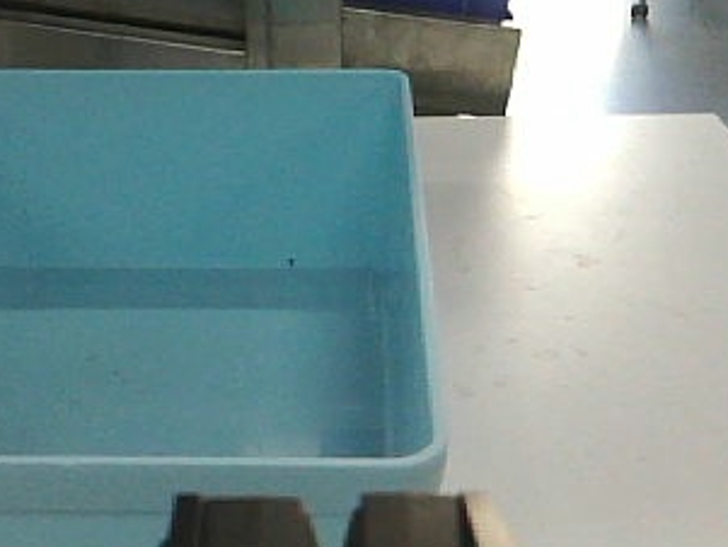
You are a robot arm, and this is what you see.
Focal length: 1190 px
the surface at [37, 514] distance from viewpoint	28.9 cm
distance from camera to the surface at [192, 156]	56.8 cm
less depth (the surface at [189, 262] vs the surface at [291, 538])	the surface at [291, 538]
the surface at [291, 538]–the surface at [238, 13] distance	74.0 cm
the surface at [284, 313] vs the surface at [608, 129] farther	the surface at [608, 129]
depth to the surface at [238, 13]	81.2 cm
